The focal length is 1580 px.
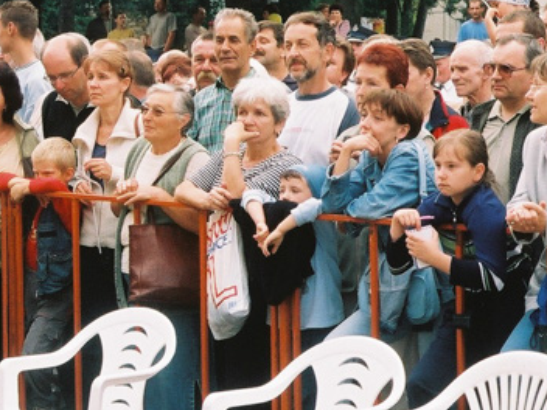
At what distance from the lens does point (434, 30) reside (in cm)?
5719

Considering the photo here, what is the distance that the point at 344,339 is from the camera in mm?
5758

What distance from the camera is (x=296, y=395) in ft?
21.4

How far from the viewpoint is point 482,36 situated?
17460 mm

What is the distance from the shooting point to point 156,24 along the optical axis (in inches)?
946

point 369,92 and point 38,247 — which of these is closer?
point 369,92

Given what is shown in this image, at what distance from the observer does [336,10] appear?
2201cm

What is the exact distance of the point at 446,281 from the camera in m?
6.19

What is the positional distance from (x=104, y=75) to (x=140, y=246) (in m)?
1.02

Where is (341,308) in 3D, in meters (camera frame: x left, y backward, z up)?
(-0.28, -6.54, -0.43)

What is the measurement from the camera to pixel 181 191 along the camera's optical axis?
6739 mm

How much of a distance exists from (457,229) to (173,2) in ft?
59.2

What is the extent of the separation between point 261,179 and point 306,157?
26.8 inches

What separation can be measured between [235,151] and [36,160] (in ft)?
4.15

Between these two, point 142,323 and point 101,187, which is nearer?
point 142,323

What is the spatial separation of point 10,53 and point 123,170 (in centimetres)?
266

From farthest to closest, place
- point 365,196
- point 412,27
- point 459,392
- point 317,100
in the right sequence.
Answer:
point 412,27
point 317,100
point 365,196
point 459,392

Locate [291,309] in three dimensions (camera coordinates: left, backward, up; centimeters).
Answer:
(-7, -655, -43)

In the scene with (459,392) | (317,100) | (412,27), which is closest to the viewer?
(459,392)

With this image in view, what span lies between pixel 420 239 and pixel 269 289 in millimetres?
977

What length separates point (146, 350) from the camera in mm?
6328

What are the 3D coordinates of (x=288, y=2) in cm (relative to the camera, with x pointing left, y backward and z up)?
(-22, -2361, 305)

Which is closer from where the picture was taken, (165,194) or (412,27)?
(165,194)
